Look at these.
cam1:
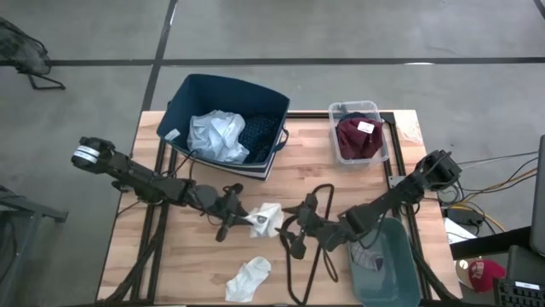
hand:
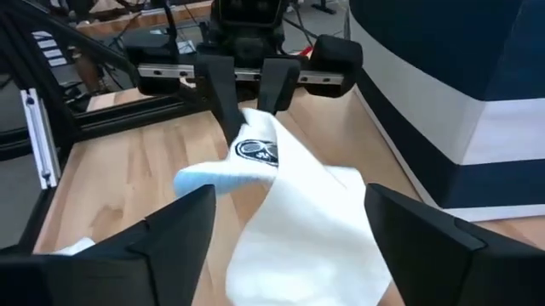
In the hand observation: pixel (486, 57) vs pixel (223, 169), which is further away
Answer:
Pixel (486, 57).
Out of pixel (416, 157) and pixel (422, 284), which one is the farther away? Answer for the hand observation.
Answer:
Pixel (416, 157).
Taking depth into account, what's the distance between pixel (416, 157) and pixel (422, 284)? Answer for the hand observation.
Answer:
26.0 cm.
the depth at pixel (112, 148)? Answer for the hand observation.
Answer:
45.8 cm.
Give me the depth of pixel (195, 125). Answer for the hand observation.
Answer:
49.0 cm.
